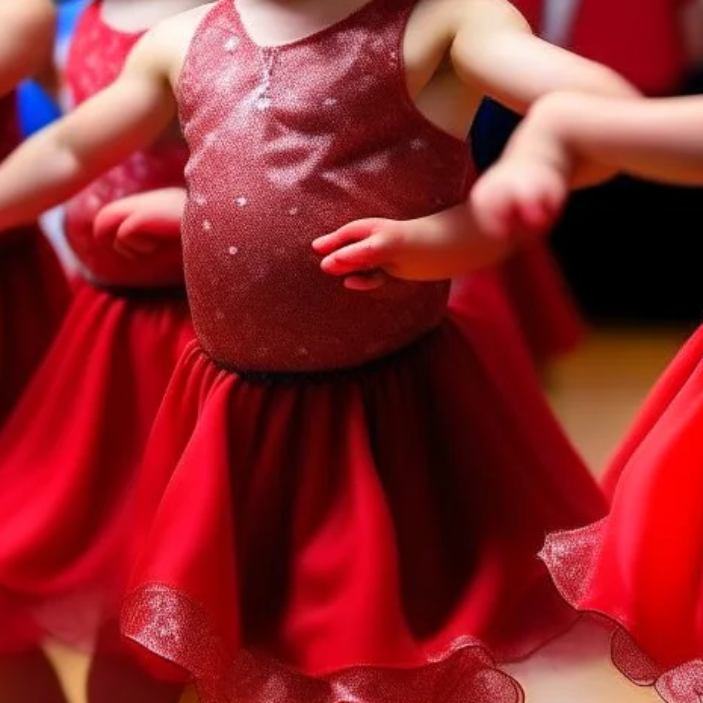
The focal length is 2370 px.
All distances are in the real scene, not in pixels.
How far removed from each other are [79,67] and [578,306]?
192 inches

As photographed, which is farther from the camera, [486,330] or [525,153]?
[486,330]

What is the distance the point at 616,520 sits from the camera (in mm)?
2068

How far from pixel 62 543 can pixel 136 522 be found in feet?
0.29

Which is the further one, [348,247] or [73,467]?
[73,467]

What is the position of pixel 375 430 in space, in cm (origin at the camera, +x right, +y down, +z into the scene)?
(2, 7, 213)

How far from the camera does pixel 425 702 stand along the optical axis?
2050 mm

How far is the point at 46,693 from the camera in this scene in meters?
2.61

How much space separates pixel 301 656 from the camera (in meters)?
2.08

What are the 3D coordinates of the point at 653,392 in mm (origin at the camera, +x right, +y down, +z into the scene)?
(279, 37, 2192)

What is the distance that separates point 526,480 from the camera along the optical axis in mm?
2178

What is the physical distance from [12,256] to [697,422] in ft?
2.78

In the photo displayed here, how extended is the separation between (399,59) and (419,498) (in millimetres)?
391

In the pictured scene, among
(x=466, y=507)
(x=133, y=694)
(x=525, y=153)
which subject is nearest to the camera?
(x=525, y=153)

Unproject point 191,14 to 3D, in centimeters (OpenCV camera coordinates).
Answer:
(-15, -32, 226)

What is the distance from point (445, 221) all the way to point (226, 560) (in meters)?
0.39

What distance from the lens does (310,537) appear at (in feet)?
6.95

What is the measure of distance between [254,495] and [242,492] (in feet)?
0.04

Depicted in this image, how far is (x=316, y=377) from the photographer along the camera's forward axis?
7.01 ft

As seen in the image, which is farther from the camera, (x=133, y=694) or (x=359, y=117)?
(x=133, y=694)

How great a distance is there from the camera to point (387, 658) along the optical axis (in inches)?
80.4

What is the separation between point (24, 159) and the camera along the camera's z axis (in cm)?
232

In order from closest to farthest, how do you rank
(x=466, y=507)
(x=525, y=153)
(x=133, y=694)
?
(x=525, y=153) → (x=466, y=507) → (x=133, y=694)
